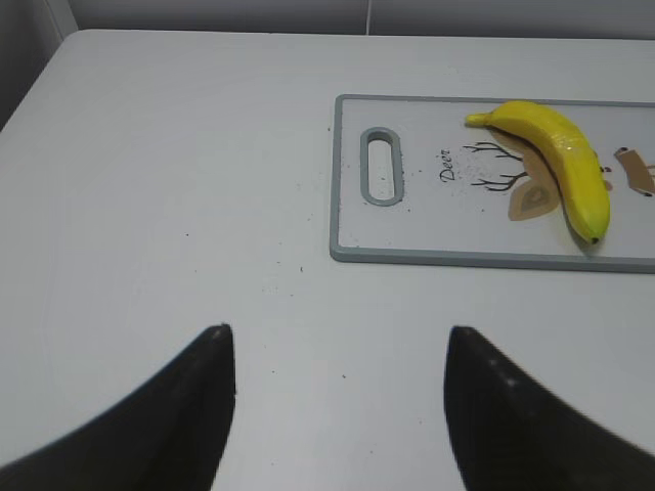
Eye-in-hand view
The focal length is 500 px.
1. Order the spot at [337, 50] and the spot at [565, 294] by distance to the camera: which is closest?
spot at [565, 294]
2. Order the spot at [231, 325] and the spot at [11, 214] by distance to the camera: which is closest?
spot at [231, 325]
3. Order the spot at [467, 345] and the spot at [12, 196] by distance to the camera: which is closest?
spot at [467, 345]
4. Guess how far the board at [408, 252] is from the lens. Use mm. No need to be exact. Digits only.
425
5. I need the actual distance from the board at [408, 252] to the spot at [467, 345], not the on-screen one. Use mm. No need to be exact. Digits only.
321
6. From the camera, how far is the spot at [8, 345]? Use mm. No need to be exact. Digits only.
373
